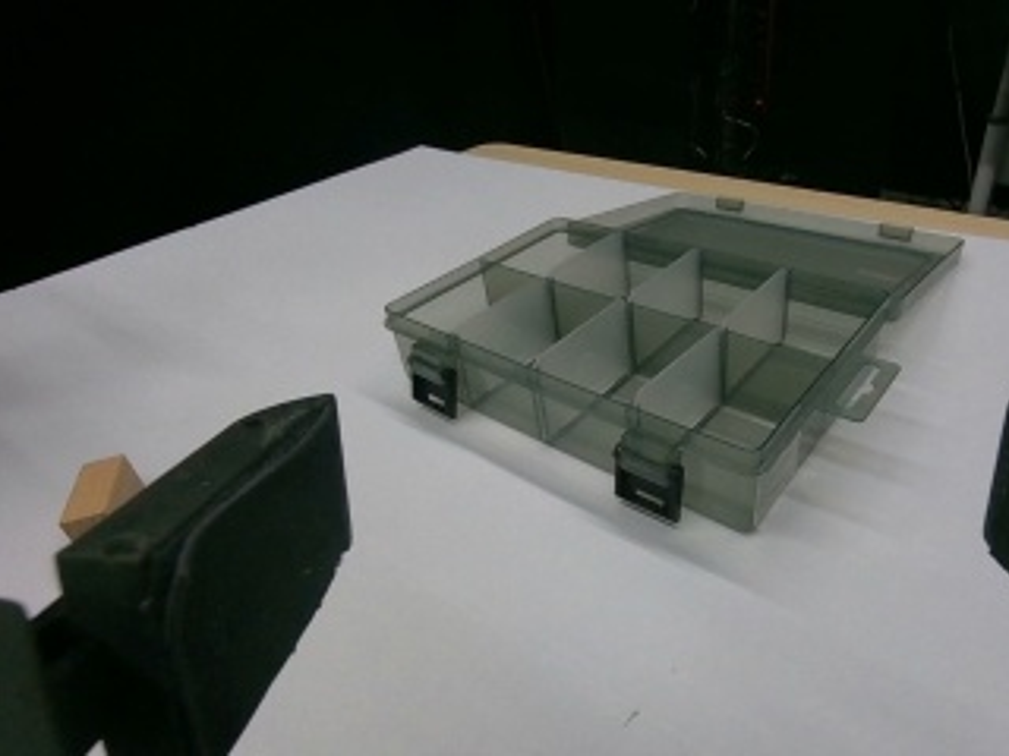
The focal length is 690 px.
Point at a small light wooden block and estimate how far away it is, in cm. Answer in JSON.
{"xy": [111, 483], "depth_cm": 25.8}
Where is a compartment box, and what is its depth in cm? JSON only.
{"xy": [654, 335], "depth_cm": 31.1}
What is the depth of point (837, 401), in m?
0.254
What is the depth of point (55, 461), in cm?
31.1
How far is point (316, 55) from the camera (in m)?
0.979
